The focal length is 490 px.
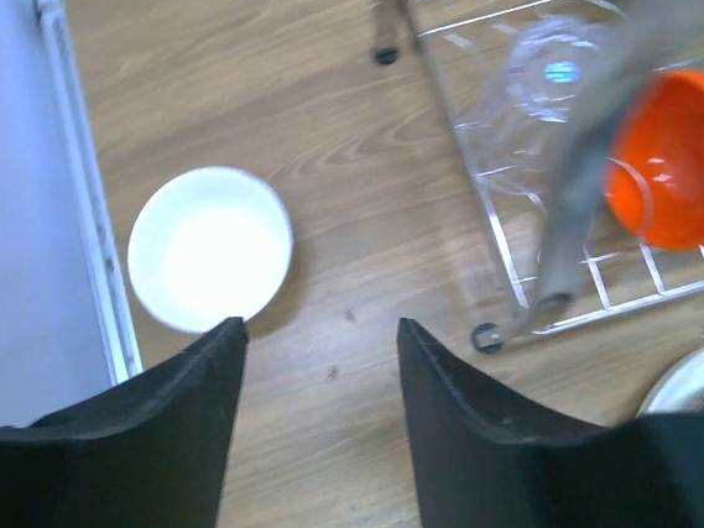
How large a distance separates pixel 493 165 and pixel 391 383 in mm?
197

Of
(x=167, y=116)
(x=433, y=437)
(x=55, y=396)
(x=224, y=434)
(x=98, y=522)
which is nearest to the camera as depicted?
(x=98, y=522)

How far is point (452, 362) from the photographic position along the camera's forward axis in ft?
0.34

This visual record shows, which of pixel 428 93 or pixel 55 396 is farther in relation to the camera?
pixel 428 93

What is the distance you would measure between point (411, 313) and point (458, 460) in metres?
0.31

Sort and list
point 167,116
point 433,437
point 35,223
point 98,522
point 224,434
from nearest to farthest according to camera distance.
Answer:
point 98,522
point 433,437
point 224,434
point 35,223
point 167,116

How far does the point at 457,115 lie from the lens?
1.366ft

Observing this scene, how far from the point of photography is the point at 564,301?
22.2 cm

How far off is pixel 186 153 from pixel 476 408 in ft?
1.31

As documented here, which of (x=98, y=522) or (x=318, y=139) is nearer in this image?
(x=98, y=522)

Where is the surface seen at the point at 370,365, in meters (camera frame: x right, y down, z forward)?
(0.014, 0.078, 0.374)

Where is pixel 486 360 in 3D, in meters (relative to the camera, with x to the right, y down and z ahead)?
(0.103, 0.074, 0.371)

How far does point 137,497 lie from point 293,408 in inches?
12.30

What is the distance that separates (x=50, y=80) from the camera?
18.61 inches

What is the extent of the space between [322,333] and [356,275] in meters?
0.05

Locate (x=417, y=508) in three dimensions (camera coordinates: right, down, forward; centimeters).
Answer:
(4.8, 17.8, 35.0)

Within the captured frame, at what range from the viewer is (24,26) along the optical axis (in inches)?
18.54

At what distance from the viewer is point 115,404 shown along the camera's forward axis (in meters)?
0.08

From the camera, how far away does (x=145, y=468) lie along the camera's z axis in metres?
0.07

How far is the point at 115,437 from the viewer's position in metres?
0.06

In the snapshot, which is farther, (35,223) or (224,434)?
(35,223)

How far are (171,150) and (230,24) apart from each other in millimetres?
134

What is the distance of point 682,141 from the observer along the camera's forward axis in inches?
12.40
